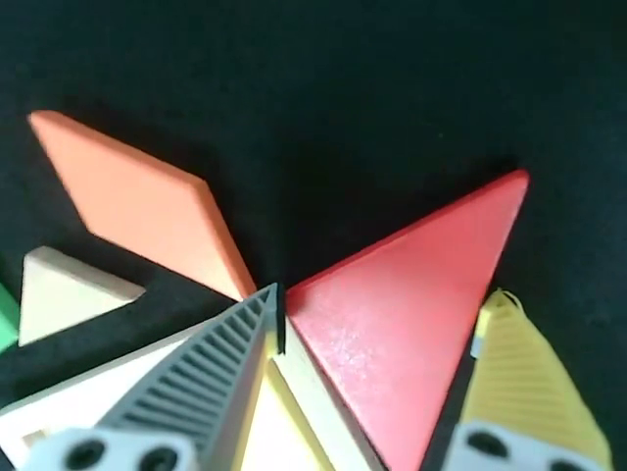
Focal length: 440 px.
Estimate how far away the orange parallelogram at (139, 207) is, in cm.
12.6
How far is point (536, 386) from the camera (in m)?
0.087
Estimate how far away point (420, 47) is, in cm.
10.0
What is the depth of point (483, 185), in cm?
10.7
